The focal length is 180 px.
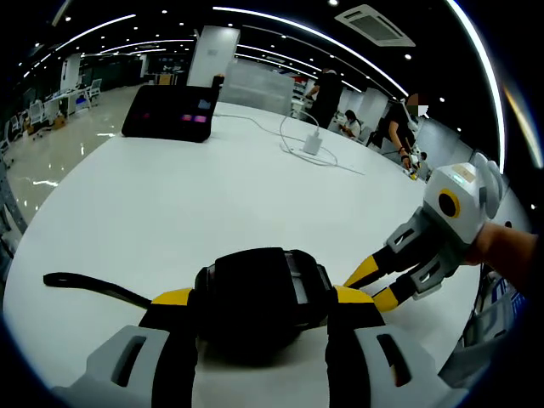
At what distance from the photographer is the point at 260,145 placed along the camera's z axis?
46.1 centimetres

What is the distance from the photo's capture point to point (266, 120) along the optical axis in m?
0.740

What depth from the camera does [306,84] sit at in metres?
5.080

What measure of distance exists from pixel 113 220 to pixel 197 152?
225 mm

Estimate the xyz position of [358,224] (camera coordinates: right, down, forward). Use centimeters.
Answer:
(16.9, 3.4, 30.1)

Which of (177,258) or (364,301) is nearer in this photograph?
(364,301)

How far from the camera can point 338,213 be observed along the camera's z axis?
309 mm

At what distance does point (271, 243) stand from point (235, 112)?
27.74 inches

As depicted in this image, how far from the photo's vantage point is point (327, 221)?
0.923ft

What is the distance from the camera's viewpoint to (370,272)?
154 mm

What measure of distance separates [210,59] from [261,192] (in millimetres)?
5273

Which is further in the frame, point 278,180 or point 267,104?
point 267,104

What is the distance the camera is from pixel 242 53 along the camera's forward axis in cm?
426.9

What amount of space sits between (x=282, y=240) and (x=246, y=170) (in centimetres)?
16.8

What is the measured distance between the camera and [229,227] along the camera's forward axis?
0.707 ft

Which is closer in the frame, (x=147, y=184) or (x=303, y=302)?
(x=303, y=302)

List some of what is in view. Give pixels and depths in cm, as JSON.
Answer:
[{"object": "case", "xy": [259, 297], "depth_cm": 7.5}]

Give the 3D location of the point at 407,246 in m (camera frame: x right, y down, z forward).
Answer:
(0.145, 0.041, 0.140)
